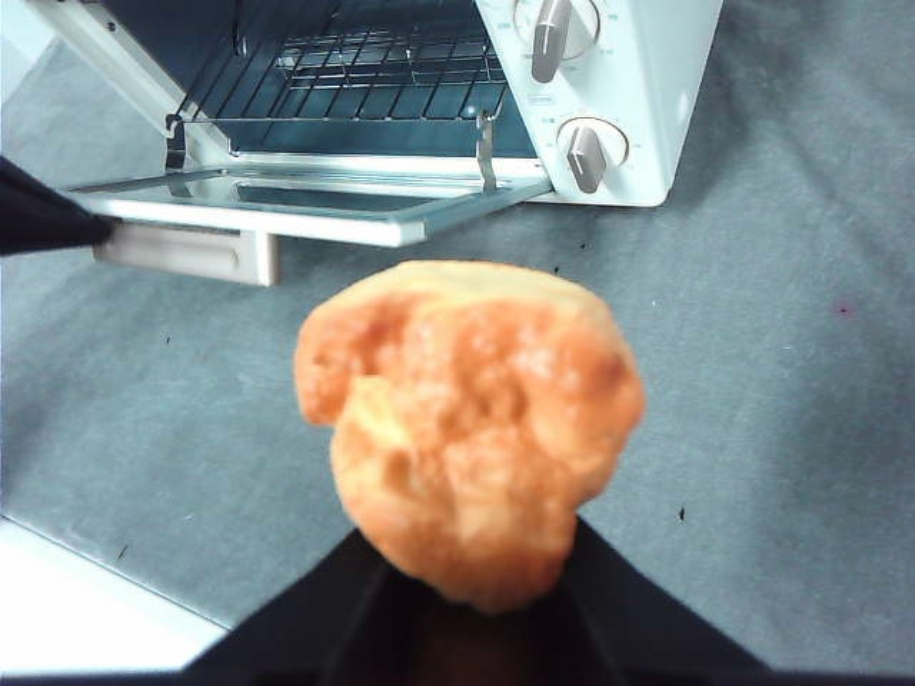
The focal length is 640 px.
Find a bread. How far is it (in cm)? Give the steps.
Location: (478, 386)
Opposite edges: (300, 332), (602, 487)
Size in the image = √((602 − 300)² + (487 − 332)²) = 339 px
Actual size ≈ 4.4 cm
Distance = focal length × actual size / size in the image = 640 × 4.4 / 339 = 8.3 cm
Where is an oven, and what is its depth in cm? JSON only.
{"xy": [376, 122], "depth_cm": 47.5}
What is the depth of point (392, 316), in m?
0.085
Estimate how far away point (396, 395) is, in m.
0.081
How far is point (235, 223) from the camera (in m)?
0.282
